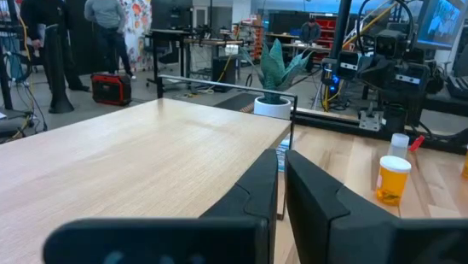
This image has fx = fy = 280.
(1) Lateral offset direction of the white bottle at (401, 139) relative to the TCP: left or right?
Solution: My answer: right.
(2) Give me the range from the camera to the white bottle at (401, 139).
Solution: The white bottle at (401, 139) sits about 46 centimeters away.
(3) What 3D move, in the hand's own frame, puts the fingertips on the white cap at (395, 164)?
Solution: About 18 centimeters to the right, 14 centimeters down and 23 centimeters forward.
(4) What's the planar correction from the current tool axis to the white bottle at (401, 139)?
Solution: To center the white bottle at (401, 139) on the tool axis, the gripper moves 23 centimeters to the right and 15 centimeters down.
